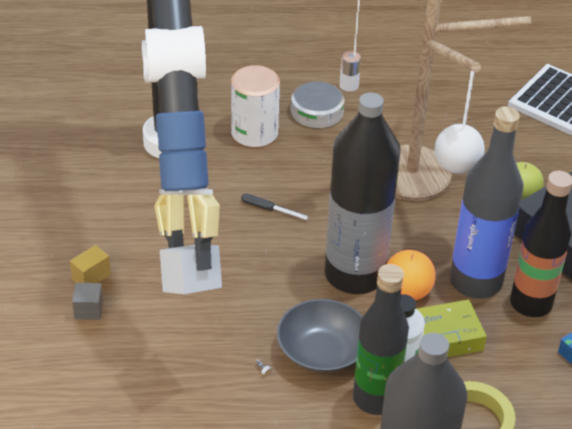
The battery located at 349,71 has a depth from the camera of 5.7 feet.
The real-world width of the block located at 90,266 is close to 0.2 feet.
